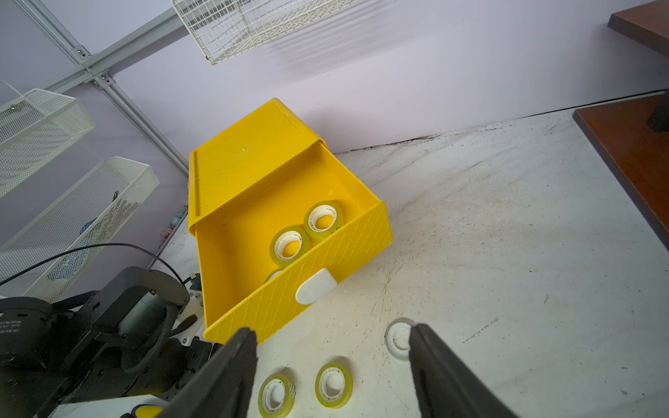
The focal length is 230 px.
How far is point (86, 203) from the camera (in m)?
0.565
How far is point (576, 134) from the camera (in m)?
0.421
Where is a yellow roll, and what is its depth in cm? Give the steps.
Position in the image: (270, 404)
Opposite edges: (258, 395), (295, 395)
Size in pixels = 295 - 258 = 37 px
Real size ~ 5.3 cm
Depth = focal length * real size / size in pixels = 230 * 5.3 / 37 = 32.9 cm
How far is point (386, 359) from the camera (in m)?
0.315
